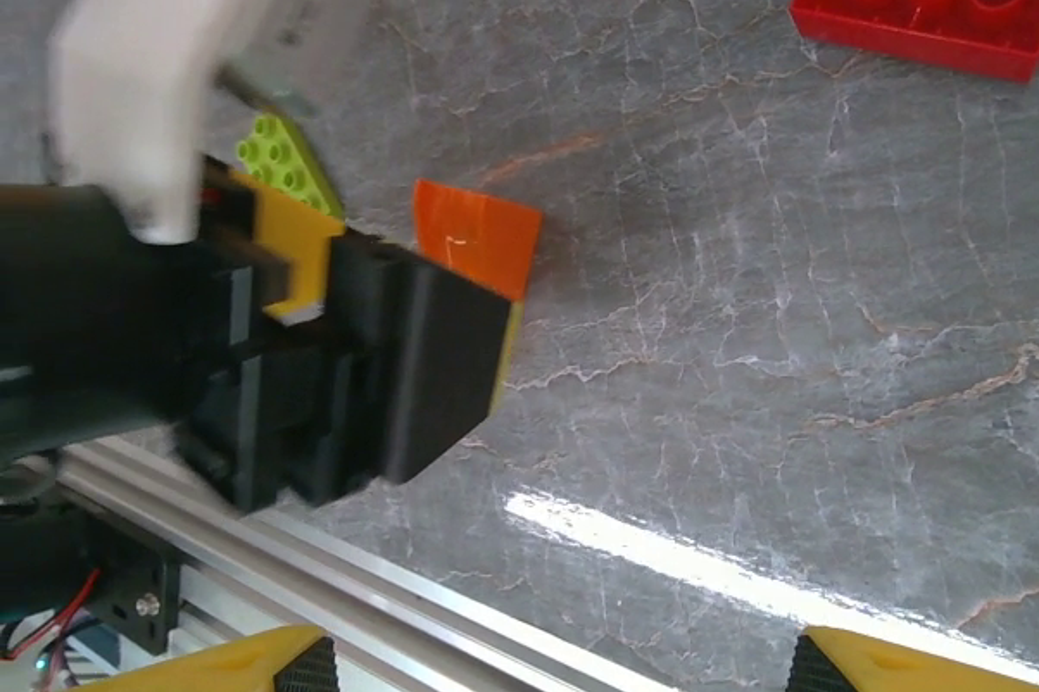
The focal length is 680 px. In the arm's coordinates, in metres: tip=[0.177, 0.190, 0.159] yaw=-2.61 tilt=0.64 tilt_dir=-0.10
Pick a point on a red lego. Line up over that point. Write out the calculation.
Red lego: at (994, 37)
Where the gripper would land: (793, 476)
Gap right in the picture ≈ 0.049 m
Gap up in the picture ≈ 0.119 m
Picture right, in the arm's axes = (cos(yaw), sin(yaw)) = (cos(-2.61), sin(-2.61)) = (-0.862, -0.507)
Picture up, in the arm's axes = (-sin(yaw), cos(yaw)) = (0.507, -0.862)
Move = gap right · picture right + gap up · picture up = 0.049 · (-0.862, -0.507) + 0.119 · (0.507, -0.862) = (0.018, -0.127) m
New position = tip + move = (0.177, 0.190) + (0.018, -0.127) = (0.195, 0.063) m
Length of the move = √(0.018² + (-0.127)²) = 0.128 m
Lined up before the move (within 0.02 m)? 0.128 ≥ 0.02, so no
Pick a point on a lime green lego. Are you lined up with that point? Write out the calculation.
Lime green lego: at (278, 157)
Where the gripper would land: (793, 476)
Gap right in the picture ≈ -0.227 m
Gap up in the picture ≈ 0.127 m
Picture right, in the arm's axes = (cos(yaw), sin(yaw)) = (cos(-2.61), sin(-2.61)) = (-0.862, -0.507)
Picture up, in the arm's axes = (-sin(yaw), cos(yaw)) = (0.507, -0.862)
Move = gap right · picture right + gap up · picture up = -0.227 · (-0.862, -0.507) + 0.127 · (0.507, -0.862) = (0.260, 0.006) m
New position = tip + move = (0.177, 0.190) + (0.260, 0.006) = (0.437, 0.196) m
Length of the move = √(0.260² + 0.006²) = 0.260 m
Lined up (within 0.02 m)? 0.260 ≥ 0.02, so no
